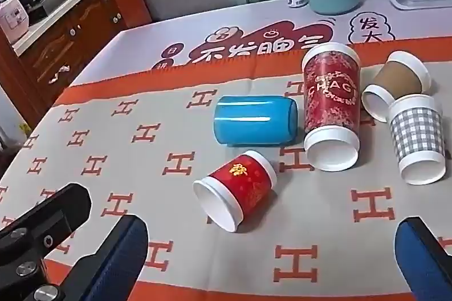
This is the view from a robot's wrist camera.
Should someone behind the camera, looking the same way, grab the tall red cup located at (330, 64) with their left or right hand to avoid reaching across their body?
Right

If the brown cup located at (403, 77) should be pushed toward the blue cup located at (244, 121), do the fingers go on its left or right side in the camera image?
Right

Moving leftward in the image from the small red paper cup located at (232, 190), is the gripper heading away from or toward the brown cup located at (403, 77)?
Away from

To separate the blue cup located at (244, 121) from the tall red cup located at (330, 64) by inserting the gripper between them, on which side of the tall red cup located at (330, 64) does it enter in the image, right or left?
Left

